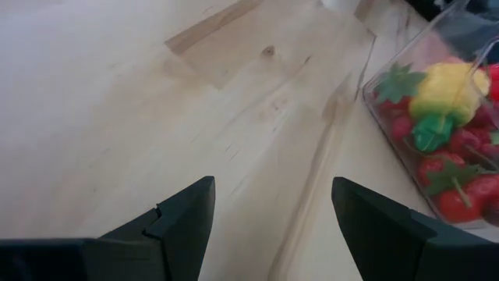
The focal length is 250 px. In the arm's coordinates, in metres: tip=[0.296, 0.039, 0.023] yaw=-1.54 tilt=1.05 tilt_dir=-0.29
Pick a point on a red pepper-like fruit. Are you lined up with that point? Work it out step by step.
Red pepper-like fruit: at (458, 213)
Going straight down, the gripper lands at: (248, 205)
Gap right in the image ≈ 0.172 m
Gap up in the image ≈ 0.020 m (measured in the arm's xy plane; from this camera angle, the point appears below the landing spot)
Image right, in the arm's axes = (cos(yaw), sin(yaw)) = (cos(-1.54), sin(-1.54)) = (0.031, -1.000)
Image up, in the arm's axes = (-sin(yaw), cos(yaw)) = (1.000, 0.031)
Move = gap right · image right + gap up · image up = 0.172 · (0.031, -1.000) + 0.020 · (1.000, 0.031) = (0.025, -0.171) m
New position = tip + move = (0.296, 0.039) + (0.025, -0.171) = (0.321, -0.132) m
Length of the move = √(0.025² + (-0.171)²) = 0.173 m
Lined up (within 0.02 m)? 0.173 ≥ 0.02, so no
